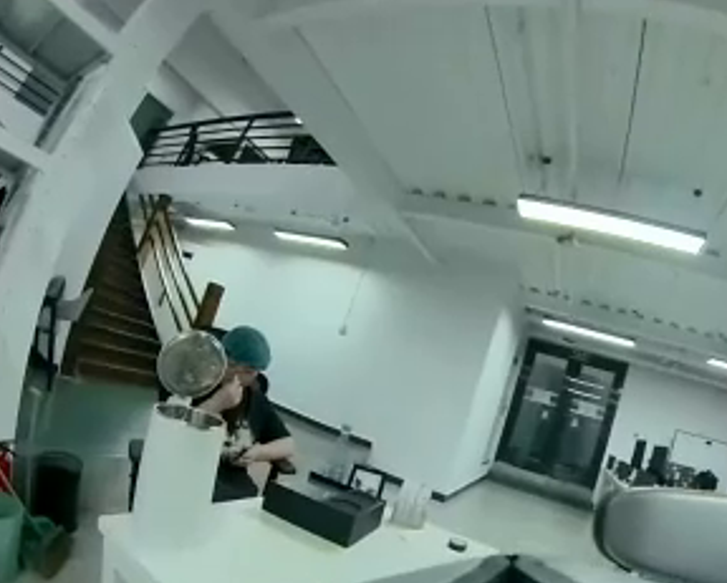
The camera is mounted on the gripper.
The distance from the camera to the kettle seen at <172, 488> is 0.6 metres.
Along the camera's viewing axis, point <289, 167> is 4.7 metres out.
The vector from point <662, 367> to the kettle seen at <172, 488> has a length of 5.3 metres.
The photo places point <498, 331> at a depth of 4.2 metres.
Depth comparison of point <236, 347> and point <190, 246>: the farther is point <190, 246>.
